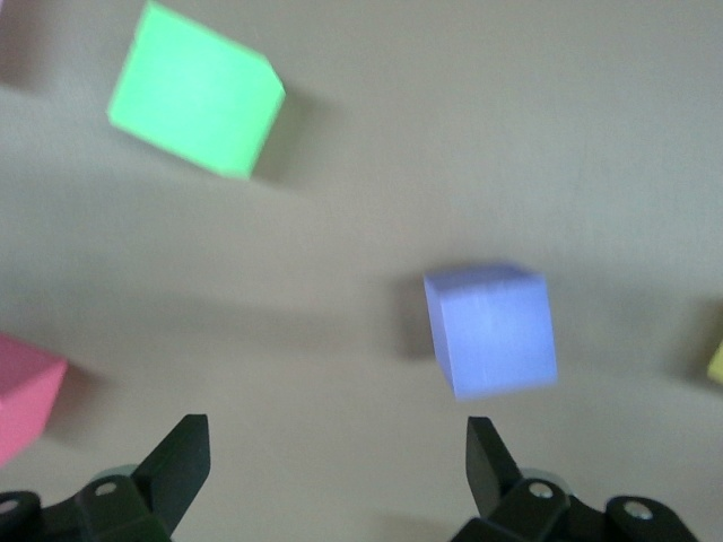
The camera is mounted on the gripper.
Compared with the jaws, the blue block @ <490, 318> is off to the right.
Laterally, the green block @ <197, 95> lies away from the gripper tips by 7 cm to the left.
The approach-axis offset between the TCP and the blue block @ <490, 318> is 8 cm.
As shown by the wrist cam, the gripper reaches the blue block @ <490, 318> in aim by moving up.
